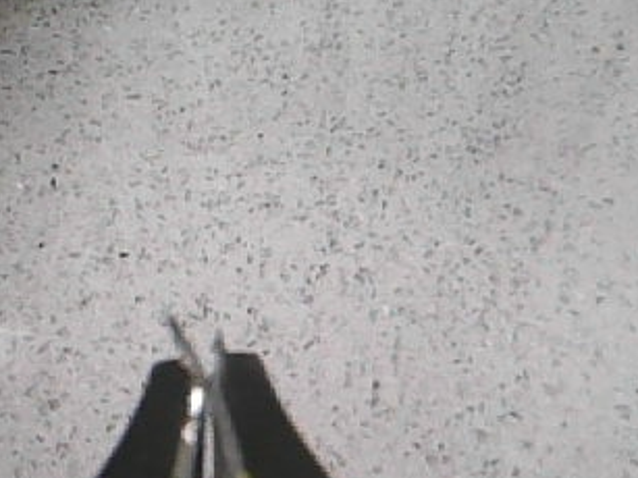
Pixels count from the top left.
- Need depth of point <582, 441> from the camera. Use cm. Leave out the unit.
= 25.9
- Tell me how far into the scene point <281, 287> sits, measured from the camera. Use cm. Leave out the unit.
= 27.5
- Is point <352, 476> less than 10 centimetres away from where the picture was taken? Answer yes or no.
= No.
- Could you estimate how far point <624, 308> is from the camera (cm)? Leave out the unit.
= 27.6
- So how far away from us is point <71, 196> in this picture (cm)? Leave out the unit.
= 28.7
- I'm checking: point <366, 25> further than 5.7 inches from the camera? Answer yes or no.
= Yes.
